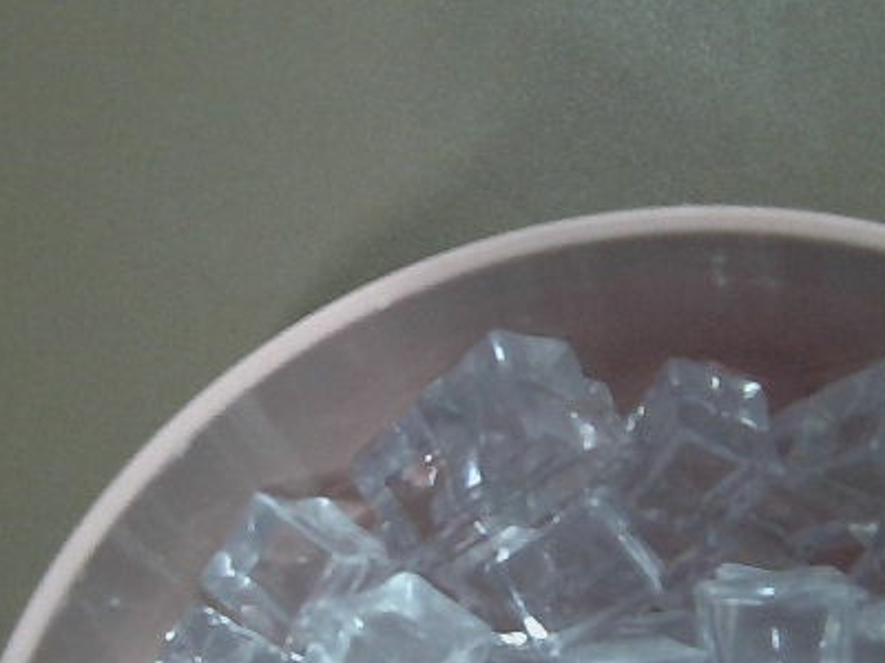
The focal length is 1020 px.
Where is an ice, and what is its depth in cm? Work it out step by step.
Location: (777, 630)
Edge pixels: (711, 653), (848, 653)
Span in the image = 848 - 711 = 137 px
Real span ≈ 2.2 cm
Depth = focal length · real span / span in the image = 1020 · 2.2 / 137 = 16.4 cm
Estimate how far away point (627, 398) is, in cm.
17.9
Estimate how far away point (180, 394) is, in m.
0.228
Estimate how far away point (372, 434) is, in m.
0.174
